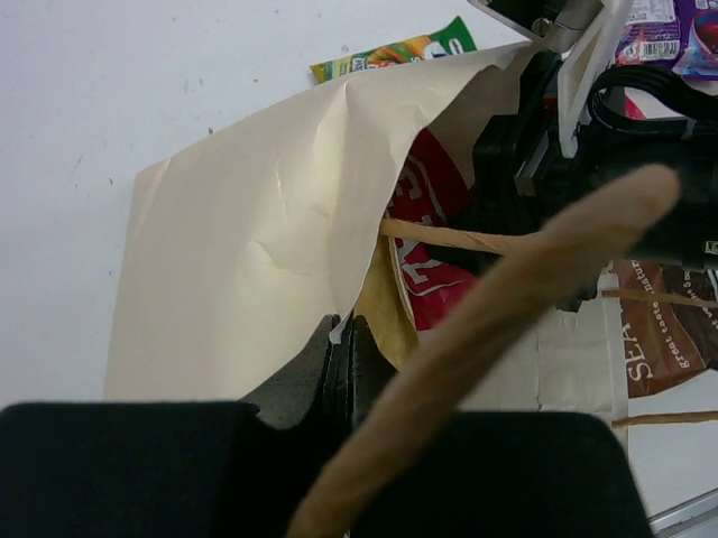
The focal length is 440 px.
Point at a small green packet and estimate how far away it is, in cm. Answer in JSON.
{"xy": [450, 42], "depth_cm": 44.9}
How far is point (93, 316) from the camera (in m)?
0.405
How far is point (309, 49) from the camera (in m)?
0.453
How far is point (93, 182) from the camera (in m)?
0.422
